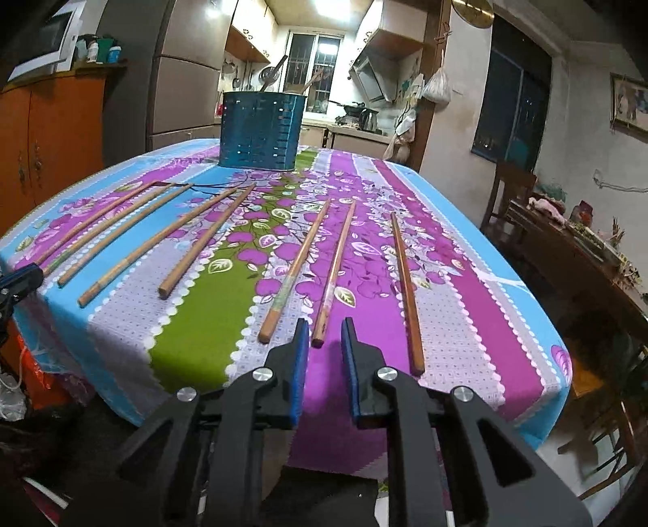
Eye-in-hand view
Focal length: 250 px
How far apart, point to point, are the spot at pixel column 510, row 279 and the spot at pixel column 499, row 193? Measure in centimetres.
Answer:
approx. 180.9 centimeters
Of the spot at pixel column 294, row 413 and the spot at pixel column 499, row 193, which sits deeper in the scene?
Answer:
the spot at pixel column 499, row 193
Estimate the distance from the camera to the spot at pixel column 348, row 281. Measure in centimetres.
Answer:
approx. 18.1 centimeters
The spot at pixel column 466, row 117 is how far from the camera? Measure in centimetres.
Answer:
approx. 124.8 centimeters
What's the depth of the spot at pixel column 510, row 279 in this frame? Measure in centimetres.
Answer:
approx. 23.4 centimeters
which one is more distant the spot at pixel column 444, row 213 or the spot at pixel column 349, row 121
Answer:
the spot at pixel column 349, row 121
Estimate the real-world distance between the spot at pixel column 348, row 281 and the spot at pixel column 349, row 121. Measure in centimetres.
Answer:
approx. 228.2 centimeters
